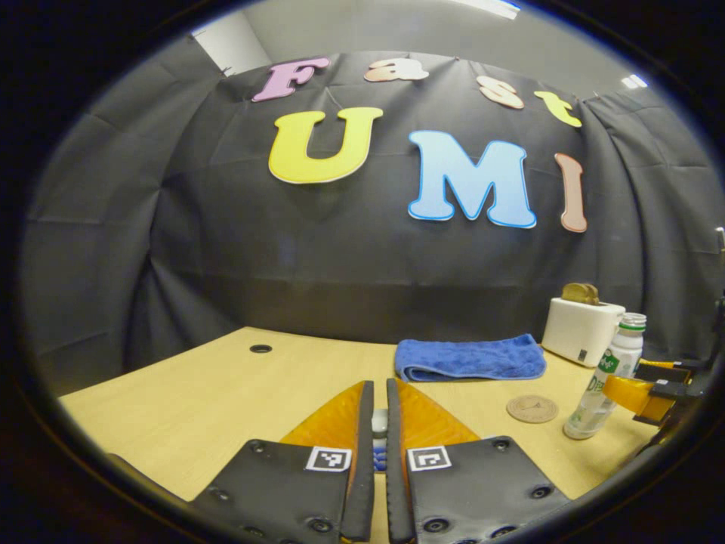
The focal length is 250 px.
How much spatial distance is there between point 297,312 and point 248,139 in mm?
697

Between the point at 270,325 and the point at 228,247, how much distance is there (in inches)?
12.40

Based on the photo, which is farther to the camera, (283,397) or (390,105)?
(390,105)

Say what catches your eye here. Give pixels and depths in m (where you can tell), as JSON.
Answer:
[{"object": "bottle", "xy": [605, 373]}, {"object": "wooden table", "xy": [208, 394], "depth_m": 0.311}, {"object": "round coaster", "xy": [532, 408], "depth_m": 0.275}]

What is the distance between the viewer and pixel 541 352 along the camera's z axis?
444mm

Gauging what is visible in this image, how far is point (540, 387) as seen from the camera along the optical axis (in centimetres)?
34.4

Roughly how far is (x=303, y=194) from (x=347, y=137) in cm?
25.3

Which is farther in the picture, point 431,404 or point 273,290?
point 273,290

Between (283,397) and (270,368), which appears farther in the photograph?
(270,368)

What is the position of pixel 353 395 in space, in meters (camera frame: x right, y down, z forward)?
(-0.006, 0.076, 0.119)

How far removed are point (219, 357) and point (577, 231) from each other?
1.157 meters

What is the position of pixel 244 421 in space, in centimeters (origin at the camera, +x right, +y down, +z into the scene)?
(-17.9, 24.4, 26.1)

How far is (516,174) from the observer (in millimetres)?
593

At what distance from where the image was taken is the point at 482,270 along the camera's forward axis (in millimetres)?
634

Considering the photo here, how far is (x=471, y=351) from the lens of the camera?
0.517m

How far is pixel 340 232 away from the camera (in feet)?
2.213

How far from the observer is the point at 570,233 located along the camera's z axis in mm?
590

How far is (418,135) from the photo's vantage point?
2.112ft
